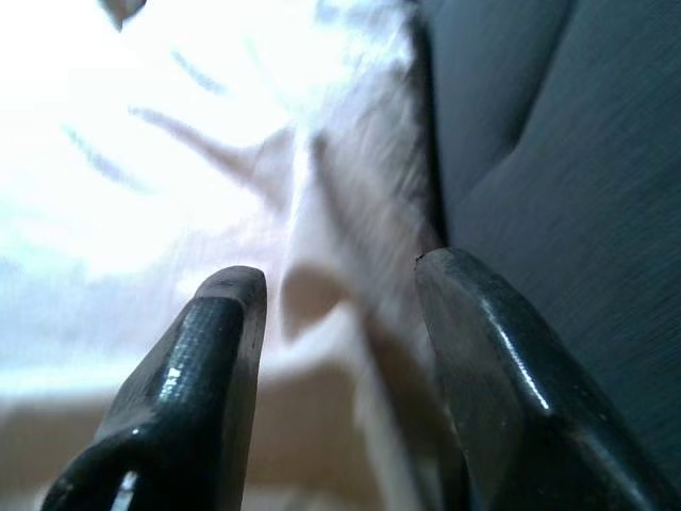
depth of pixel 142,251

Around 25.2 cm.

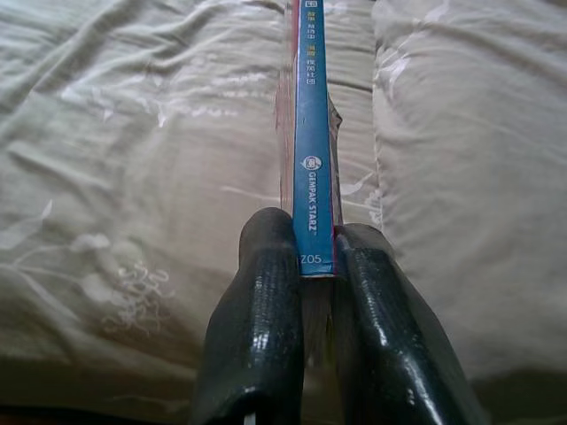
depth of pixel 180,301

Around 28.0 cm.

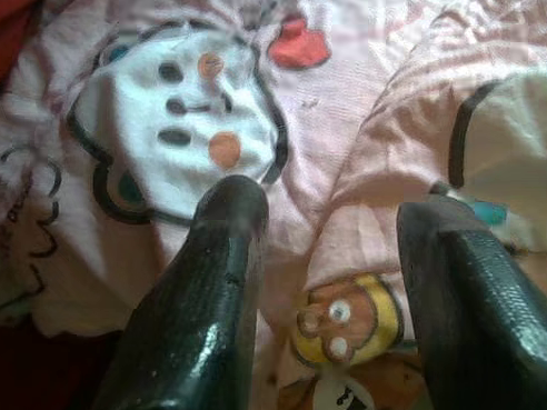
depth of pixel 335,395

Around 30.6 cm.

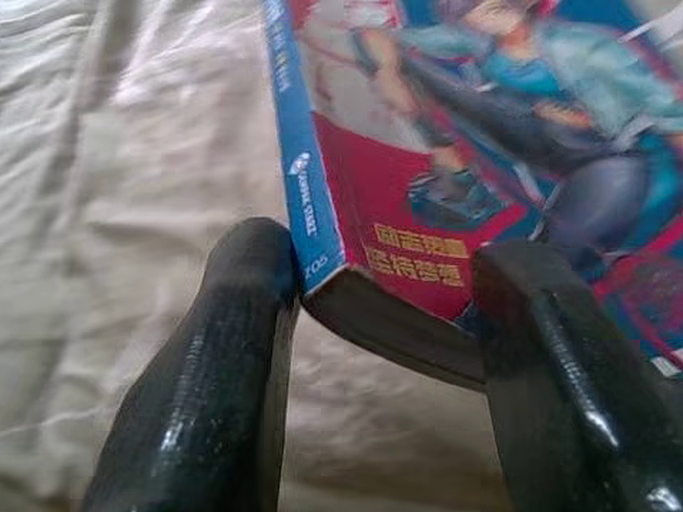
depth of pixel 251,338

Around 6.6 cm.

